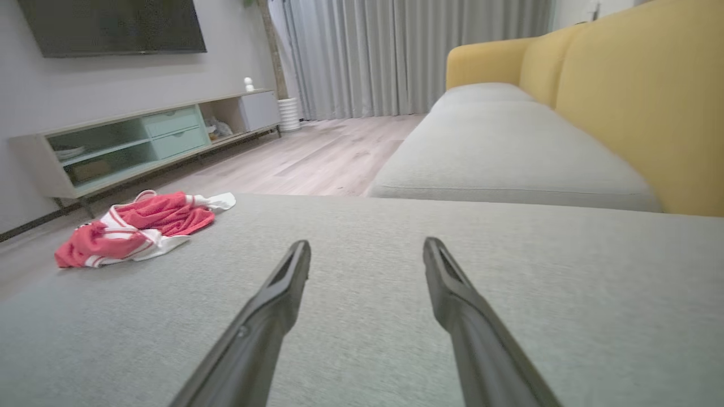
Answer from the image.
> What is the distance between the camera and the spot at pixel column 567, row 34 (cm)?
126.1 centimeters
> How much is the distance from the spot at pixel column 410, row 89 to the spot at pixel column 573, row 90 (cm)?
266.0 centimeters
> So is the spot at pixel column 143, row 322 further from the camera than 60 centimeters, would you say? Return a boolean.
false
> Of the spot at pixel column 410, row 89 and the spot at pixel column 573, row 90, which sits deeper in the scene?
the spot at pixel column 410, row 89
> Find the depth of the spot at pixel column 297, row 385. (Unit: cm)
18.8 centimeters
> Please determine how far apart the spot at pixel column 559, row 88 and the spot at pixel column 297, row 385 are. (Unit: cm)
157.2 centimeters
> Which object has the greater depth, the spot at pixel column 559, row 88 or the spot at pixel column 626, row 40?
the spot at pixel column 559, row 88
